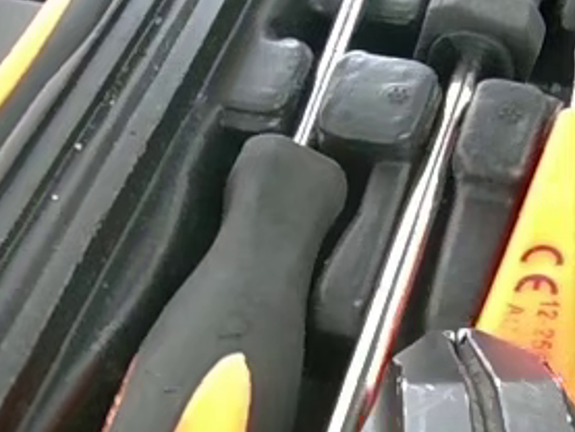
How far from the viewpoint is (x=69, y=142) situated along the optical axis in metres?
0.130

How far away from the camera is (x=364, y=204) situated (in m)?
0.127

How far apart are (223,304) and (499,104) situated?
55mm

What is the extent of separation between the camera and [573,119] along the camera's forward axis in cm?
12.4

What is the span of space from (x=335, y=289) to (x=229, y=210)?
0.80 inches

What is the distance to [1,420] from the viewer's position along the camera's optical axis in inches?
4.05

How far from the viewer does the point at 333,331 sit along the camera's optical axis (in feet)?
0.377

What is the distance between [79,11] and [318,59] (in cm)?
4.2

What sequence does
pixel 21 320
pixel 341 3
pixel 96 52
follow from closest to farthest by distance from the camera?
pixel 21 320 → pixel 96 52 → pixel 341 3

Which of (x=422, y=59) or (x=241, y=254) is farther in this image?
(x=422, y=59)

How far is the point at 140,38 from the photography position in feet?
0.476

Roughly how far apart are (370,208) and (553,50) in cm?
5.5

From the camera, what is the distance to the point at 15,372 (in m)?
0.105

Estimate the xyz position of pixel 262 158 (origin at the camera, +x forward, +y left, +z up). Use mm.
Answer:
(128, 3, 8)

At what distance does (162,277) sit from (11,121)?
0.038 m

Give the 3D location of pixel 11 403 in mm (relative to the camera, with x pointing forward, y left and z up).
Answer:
(104, 34, -23)

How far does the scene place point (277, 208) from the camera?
0.123m

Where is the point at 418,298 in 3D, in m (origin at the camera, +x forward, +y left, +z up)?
(0.117, -0.019, -0.012)

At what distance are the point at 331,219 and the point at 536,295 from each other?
0.113 ft

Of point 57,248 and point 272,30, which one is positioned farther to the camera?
point 272,30

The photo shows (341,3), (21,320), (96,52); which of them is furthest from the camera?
(341,3)

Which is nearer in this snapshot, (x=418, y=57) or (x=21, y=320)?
(x=21, y=320)

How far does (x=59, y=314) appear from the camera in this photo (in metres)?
0.111
